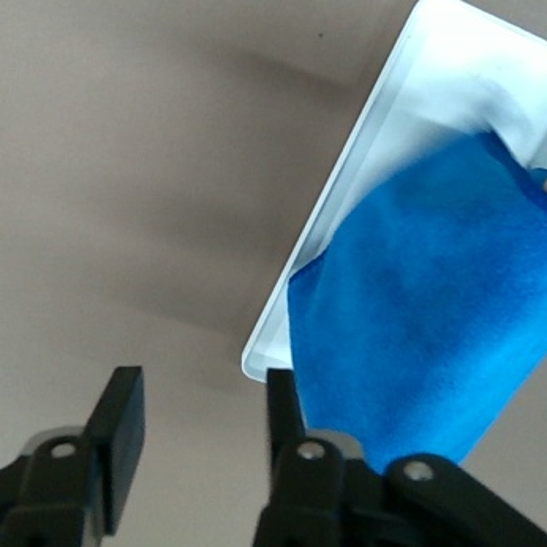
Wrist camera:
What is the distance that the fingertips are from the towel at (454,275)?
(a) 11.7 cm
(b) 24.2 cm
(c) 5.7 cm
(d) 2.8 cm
a
